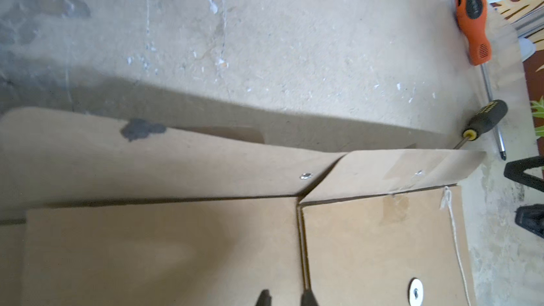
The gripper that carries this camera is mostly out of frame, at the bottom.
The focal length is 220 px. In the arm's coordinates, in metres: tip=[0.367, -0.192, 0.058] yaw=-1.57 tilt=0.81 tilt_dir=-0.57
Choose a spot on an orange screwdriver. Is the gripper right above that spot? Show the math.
Orange screwdriver: pixel (474, 27)
Going straight down, the gripper lands at: (256, 283)
Gap right in the image ≈ 0.320 m
Gap up in the image ≈ 0.294 m
Image right, in the arm's axes = (cos(yaw), sin(yaw)) = (cos(-1.57), sin(-1.57)) = (0.001, -1.000)
Image up, in the arm's axes = (-sin(yaw), cos(yaw)) = (1.000, 0.001)
Move = gap right · image right + gap up · image up = 0.320 · (0.001, -1.000) + 0.294 · (1.000, 0.001) = (0.294, -0.320) m
Goal = tip + move = (0.367, -0.192) + (0.294, -0.320) = (0.661, -0.512) m
Length of the move = √(0.294² + (-0.320)²) = 0.435 m
Lined up (within 0.02 m)? 0.435 ≥ 0.02, so no
